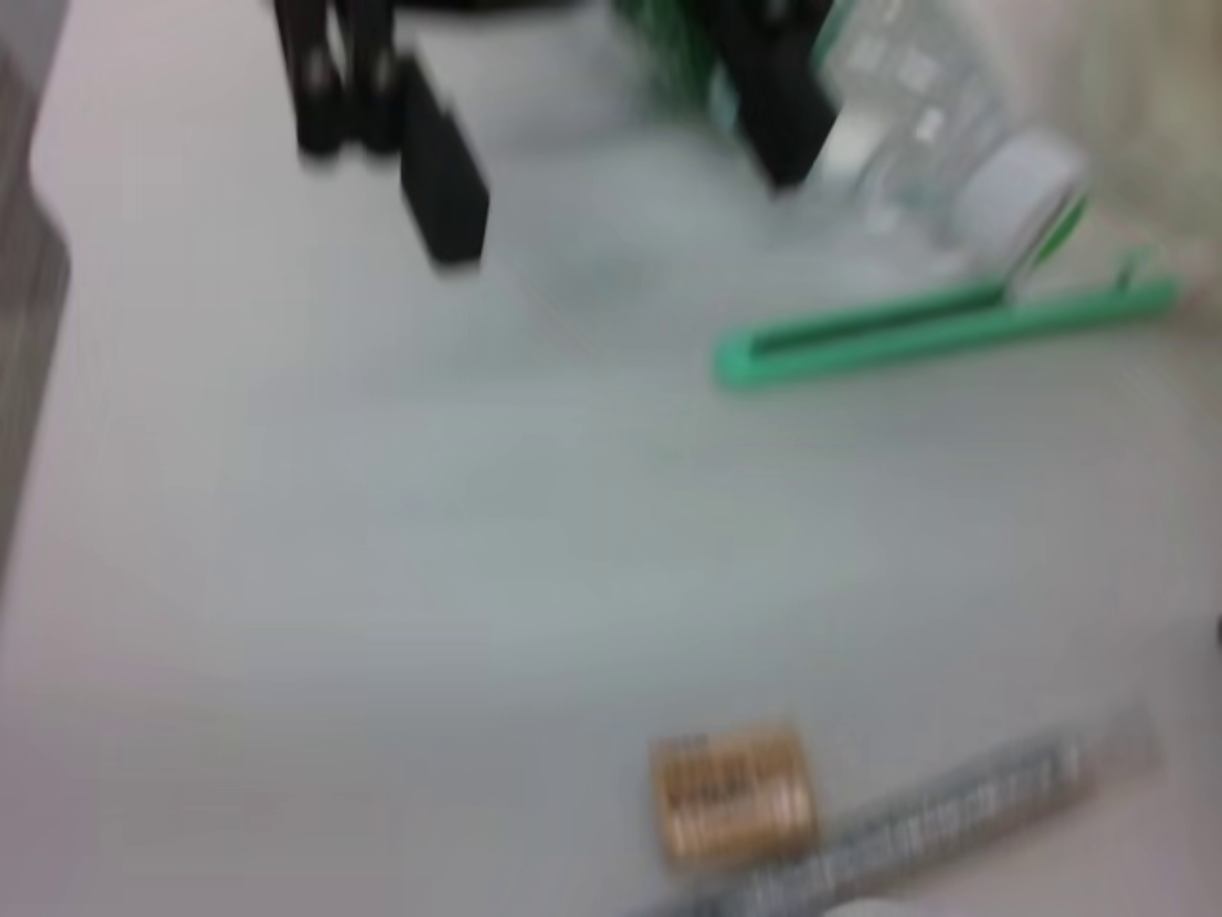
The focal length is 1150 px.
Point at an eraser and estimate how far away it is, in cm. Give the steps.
Pixel: (730, 791)
Endpoints: (656, 811), (810, 784)
Apparent size = √((810 − 656)² + (811 − 784)²) = 156 px
True size ≈ 3.2 cm
Depth = focal length × true size ÷ apparent size = 1150 × 3.2 ÷ 156 = 23.6 cm
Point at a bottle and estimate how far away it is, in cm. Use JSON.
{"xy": [917, 106], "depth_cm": 29.9}
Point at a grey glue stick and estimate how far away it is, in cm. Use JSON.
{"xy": [917, 824], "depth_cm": 23.7}
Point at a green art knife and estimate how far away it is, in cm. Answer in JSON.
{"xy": [946, 325], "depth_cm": 29.8}
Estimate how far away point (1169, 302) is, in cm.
29.6
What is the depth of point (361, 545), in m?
0.293
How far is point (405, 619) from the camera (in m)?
0.281
